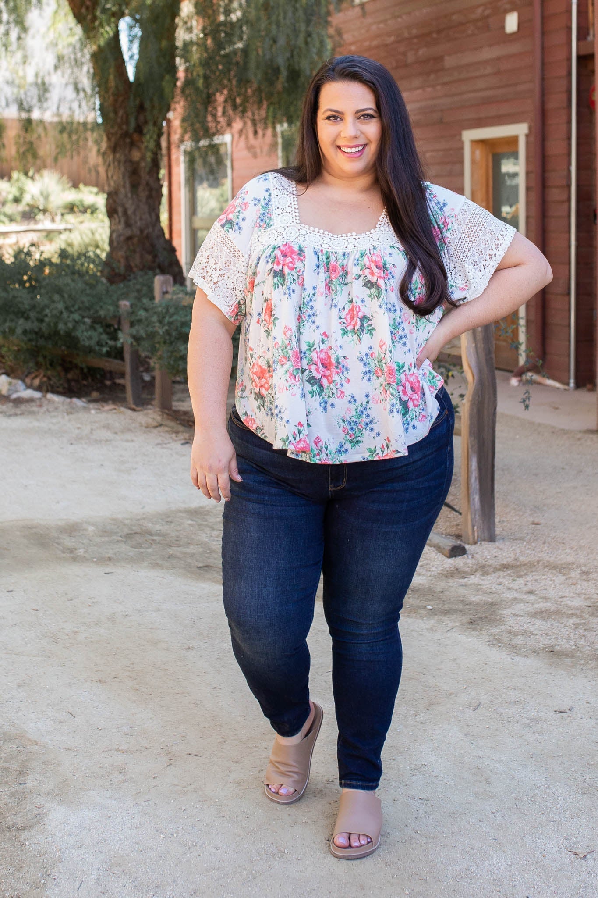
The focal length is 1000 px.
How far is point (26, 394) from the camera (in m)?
7.984
